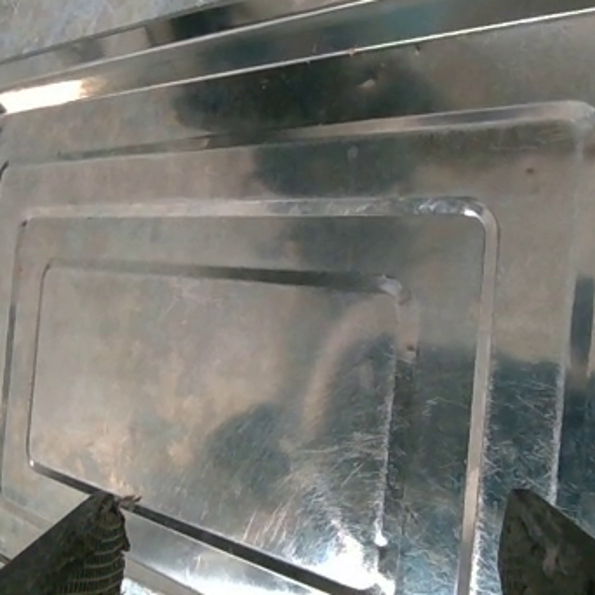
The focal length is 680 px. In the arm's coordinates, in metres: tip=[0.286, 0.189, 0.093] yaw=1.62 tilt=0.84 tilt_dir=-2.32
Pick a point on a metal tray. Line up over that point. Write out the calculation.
Metal tray: at (322, 261)
Spot straight below the gripper: (527, 456)
Error right in the image: about -0.059 m
Error up in the image: about 0.051 m
Image right, in the arm's axes = (cos(yaw), sin(yaw)) = (cos(1.62), sin(1.62)) = (-0.049, 0.999)
Image up, in the arm's axes = (-sin(yaw), cos(yaw)) = (-0.999, -0.049)
Move = error right * image right + error up * image up = -0.059 * (-0.049, 0.999) + 0.051 * (-0.999, -0.049) = (-0.048, -0.061) m
Target = tip + move = (0.286, 0.189) + (-0.048, -0.061) = (0.238, 0.128) m
Distance to move = sqrt((-0.048)^2 + (-0.061)^2) = 0.078 m
Lined up to begin with (within 0.02 m)? 0.078 >= 0.02, so no
